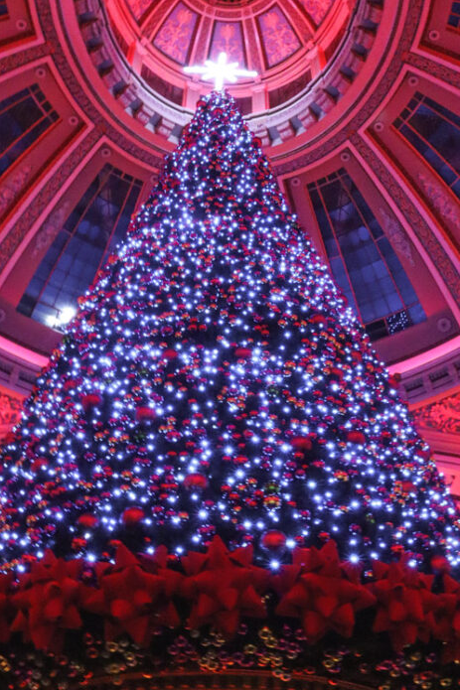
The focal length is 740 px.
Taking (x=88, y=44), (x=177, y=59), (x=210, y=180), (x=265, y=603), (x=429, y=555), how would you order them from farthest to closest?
(x=177, y=59) > (x=88, y=44) > (x=210, y=180) > (x=429, y=555) > (x=265, y=603)

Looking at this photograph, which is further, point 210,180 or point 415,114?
point 415,114

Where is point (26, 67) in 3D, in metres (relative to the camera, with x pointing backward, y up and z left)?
(-13.59, 5.16, 3.78)

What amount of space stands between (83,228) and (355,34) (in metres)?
6.55

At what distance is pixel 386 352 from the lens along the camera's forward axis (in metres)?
14.4

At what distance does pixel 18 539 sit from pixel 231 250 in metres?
2.82

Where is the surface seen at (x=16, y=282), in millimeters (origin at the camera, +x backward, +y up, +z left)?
(-14508, 1242, 4237)

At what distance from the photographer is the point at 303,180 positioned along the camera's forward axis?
50.8 feet

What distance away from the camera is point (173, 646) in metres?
3.64

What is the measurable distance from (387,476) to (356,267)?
10.9m

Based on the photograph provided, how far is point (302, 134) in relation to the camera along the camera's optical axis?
14.9m

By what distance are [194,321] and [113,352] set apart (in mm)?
626

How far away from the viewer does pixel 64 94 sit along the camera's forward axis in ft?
47.1

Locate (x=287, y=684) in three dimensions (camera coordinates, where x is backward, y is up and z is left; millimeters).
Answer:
(-3939, -1816, -307)

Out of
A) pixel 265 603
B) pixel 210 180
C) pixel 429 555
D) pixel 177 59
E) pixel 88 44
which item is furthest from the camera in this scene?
pixel 177 59

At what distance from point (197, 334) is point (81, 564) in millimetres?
2092

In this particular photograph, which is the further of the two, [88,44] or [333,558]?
[88,44]

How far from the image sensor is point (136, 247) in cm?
644

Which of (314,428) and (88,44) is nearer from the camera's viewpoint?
(314,428)

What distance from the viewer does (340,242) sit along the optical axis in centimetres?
1546

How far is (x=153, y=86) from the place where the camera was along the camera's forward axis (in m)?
15.8

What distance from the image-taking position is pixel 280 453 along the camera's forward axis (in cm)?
454

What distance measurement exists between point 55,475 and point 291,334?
195cm
